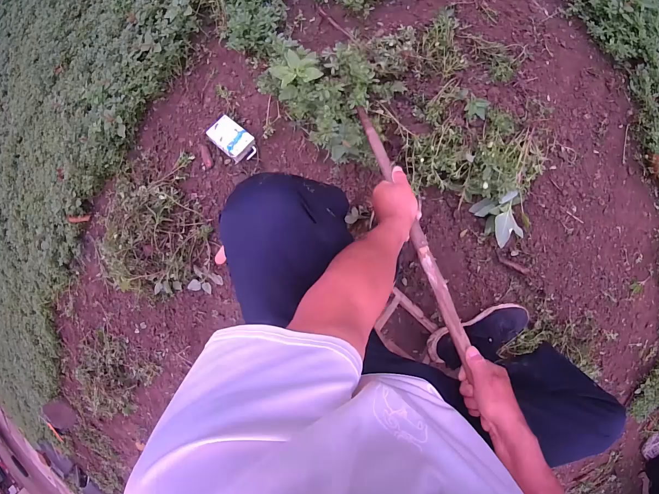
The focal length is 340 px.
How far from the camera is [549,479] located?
0.30 m

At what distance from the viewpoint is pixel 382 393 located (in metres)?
0.27

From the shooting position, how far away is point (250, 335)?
25.7cm

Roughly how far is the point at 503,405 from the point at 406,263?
18.24 inches

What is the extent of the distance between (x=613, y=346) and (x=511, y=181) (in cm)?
68.9

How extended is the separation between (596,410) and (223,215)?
611mm

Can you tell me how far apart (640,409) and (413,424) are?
1227 mm

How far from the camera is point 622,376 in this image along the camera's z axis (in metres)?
0.77

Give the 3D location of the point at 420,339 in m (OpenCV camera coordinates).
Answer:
(0.231, 0.240, 0.821)

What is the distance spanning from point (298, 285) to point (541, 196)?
0.63 meters

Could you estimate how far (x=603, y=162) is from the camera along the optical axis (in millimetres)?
641

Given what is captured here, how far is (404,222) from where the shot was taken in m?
0.51

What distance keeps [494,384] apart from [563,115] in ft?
2.23

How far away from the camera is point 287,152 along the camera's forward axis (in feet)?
2.66

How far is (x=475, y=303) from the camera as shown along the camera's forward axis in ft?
2.53

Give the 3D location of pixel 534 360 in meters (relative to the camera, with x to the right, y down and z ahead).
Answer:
(0.399, 0.228, 0.548)

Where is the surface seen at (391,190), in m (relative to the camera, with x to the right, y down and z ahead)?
(0.100, -0.093, 0.542)

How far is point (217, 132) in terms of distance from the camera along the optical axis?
30.00 inches
